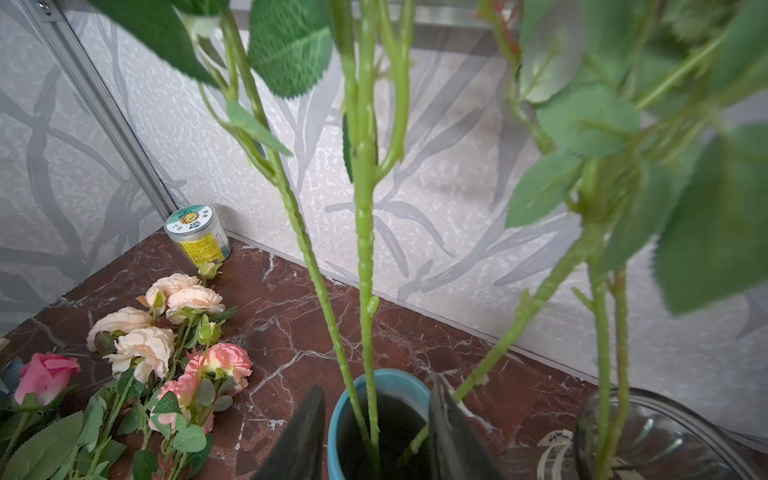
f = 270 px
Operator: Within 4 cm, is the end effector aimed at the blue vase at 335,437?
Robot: Nope.
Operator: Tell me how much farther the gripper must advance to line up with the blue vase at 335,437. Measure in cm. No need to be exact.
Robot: 3 cm.
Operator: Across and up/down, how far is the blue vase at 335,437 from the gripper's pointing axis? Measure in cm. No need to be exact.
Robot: 2 cm left, 7 cm down.
